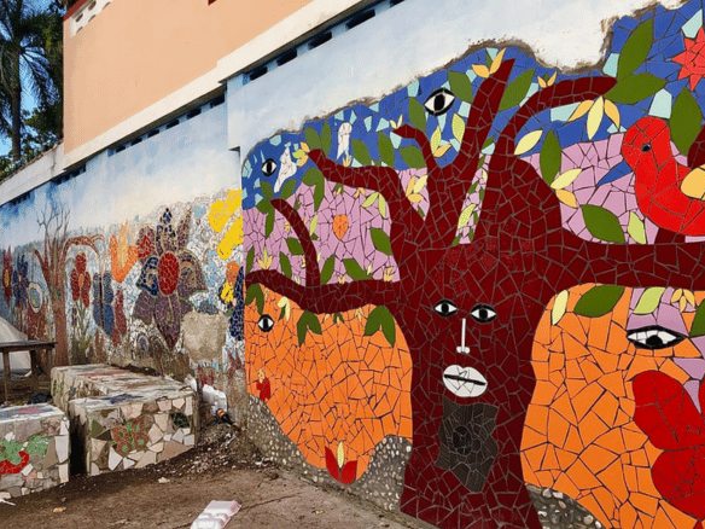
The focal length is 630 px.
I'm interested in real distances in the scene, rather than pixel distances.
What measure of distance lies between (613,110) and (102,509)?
11.8 ft

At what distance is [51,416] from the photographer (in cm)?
426

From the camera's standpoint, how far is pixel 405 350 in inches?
134

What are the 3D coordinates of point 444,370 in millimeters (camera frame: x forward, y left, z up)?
(3196, -472, -539)

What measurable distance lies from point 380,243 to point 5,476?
288cm

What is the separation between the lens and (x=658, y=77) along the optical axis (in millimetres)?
2379

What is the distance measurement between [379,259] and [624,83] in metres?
1.58

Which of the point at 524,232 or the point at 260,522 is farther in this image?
the point at 260,522

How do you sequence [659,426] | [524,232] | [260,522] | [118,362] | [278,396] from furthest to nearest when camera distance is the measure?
[118,362], [278,396], [260,522], [524,232], [659,426]

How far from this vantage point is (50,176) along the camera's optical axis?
897 centimetres

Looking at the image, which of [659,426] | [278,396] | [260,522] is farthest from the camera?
[278,396]

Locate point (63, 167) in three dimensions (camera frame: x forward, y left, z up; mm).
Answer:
(8480, 3900, 1311)

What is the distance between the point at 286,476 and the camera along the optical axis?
4206 millimetres

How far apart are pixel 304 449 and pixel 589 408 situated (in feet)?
6.86

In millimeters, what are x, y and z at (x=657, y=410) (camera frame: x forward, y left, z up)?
(2377, -1160, -554)

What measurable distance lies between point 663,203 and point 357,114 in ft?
6.18

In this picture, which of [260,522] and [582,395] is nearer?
[582,395]

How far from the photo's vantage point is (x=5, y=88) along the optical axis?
1942 centimetres

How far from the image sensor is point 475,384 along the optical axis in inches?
120

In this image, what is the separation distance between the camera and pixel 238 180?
5104 millimetres

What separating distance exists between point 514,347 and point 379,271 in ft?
3.20

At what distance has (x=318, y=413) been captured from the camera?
157 inches

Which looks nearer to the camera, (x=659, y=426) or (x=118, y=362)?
(x=659, y=426)
